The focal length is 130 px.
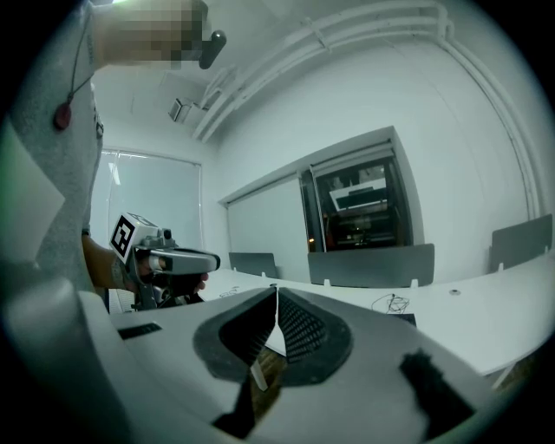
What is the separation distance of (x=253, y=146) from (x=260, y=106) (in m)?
0.626

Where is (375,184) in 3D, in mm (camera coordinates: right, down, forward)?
(799, -313, 933)

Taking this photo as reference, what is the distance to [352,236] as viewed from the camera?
3.461 ft

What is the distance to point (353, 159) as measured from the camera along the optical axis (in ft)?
3.095

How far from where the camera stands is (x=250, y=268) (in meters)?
1.352

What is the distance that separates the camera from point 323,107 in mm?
878

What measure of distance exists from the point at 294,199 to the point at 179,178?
61.78 inches

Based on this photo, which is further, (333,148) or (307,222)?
(307,222)

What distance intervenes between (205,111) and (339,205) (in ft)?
7.146

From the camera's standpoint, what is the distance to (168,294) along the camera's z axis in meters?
0.170

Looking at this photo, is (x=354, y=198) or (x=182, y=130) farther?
(x=182, y=130)

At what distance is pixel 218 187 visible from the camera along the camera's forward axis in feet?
6.076

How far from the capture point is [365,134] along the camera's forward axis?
721mm

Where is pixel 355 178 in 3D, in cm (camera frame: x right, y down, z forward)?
(66.8, -38.0, 102.2)

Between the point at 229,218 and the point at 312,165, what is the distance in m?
1.406

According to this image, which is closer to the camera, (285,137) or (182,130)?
(285,137)

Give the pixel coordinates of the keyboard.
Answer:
[403, 320]

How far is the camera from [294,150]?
1055mm
